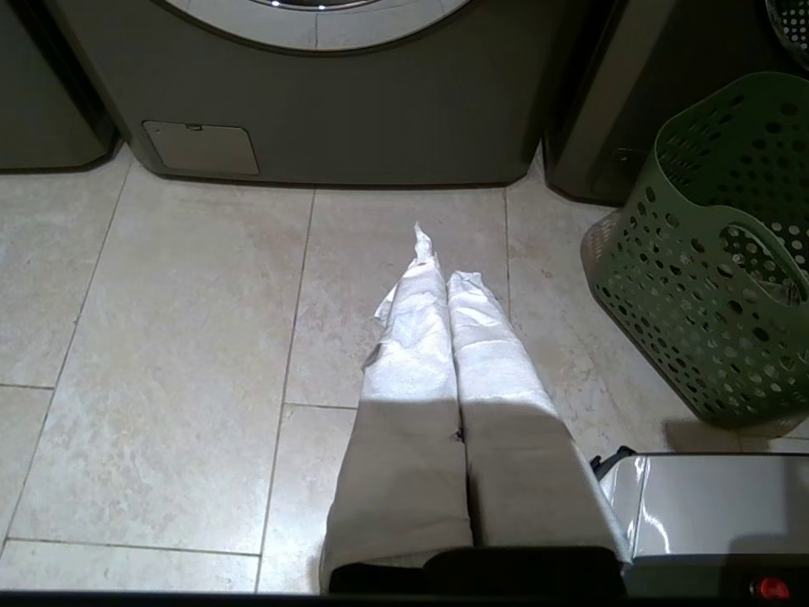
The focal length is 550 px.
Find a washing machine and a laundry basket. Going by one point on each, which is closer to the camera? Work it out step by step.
Washing machine: at (275, 91), depth ≈ 74.6 cm
Laundry basket: at (740, 302), depth ≈ 60.8 cm
Comparison: 60.8 < 74.6
Answer: laundry basket
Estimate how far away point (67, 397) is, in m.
0.785
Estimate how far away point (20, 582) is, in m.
0.691
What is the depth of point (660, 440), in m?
0.795
